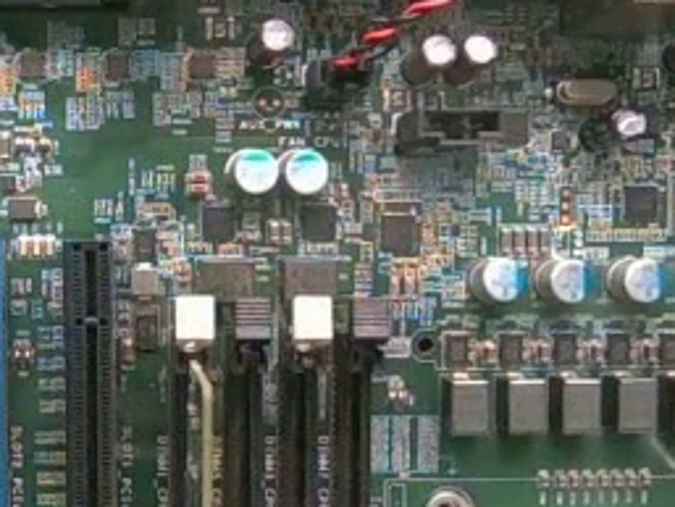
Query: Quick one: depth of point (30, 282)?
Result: 18.7 centimeters
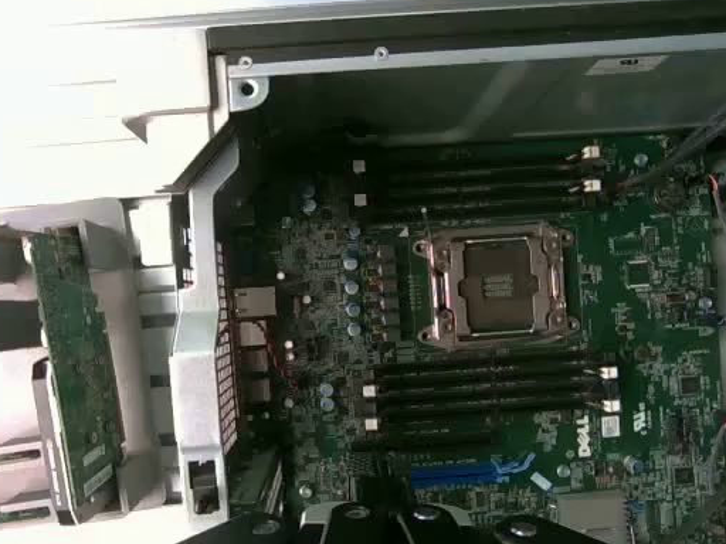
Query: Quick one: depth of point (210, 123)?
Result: 20.6 centimeters
